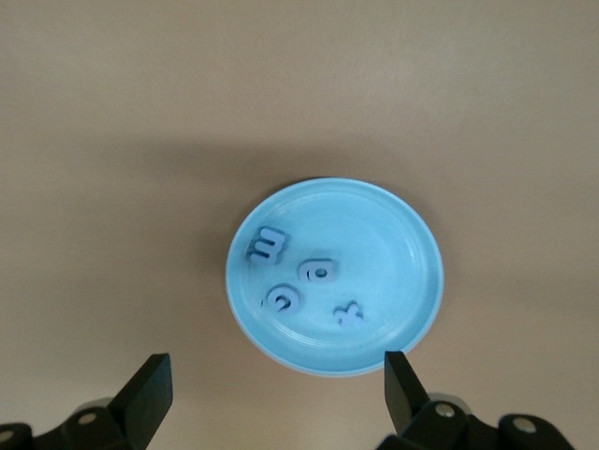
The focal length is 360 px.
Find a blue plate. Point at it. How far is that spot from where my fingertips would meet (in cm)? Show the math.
Where the fingertips would meet: at (277, 358), depth ≈ 16.4 cm
Blue plate: at (335, 266), depth ≈ 35.0 cm
Forward = object depth - fingertip depth = 35.0 - 16.4 = 18.6 cm
Right of the fingertips ≈ 4.3 cm
Down from the fingertips ≈ -2.1 cm
Total distance = √(forward² + right² + down²) = √(18.6² + 4.3² + (-2.1)²) = 19.2 cm
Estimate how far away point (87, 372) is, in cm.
41.7
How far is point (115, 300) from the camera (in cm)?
38.6
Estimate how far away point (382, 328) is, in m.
0.358
